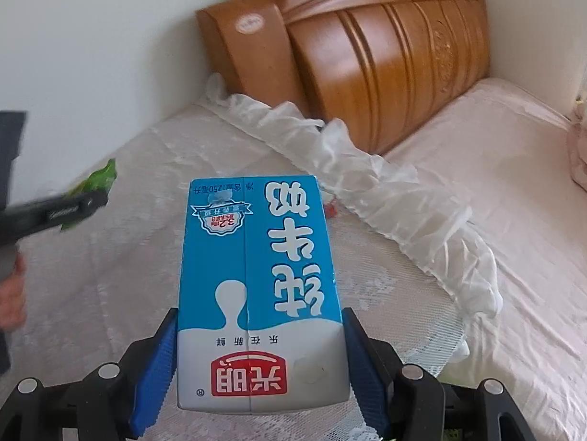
[request] The blue-and-white milk carton @ (261, 344) width? Give it in centimeters.
[reply] 5.5 cm
[request] Find the real distance, not the image one, between the blue-and-white milk carton @ (261, 344) and the wooden headboard @ (370, 41). Give it in centimeters.
[reply] 72.8 cm
[request] Need the farther of the blue-and-white milk carton @ (261, 344) and the wooden headboard @ (370, 41) from the camera.
[reply] The wooden headboard
